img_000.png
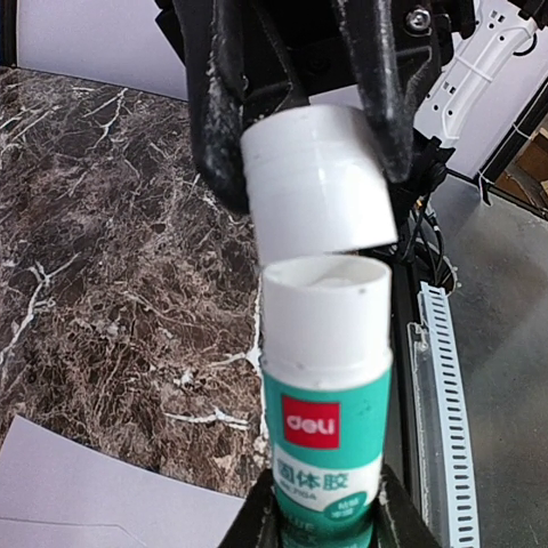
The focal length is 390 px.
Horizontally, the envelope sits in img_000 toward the left.
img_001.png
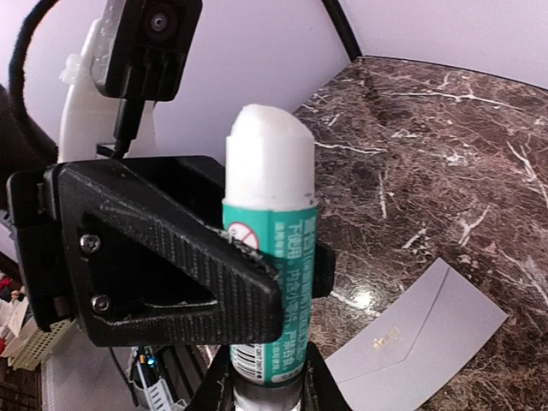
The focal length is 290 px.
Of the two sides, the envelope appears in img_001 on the right.
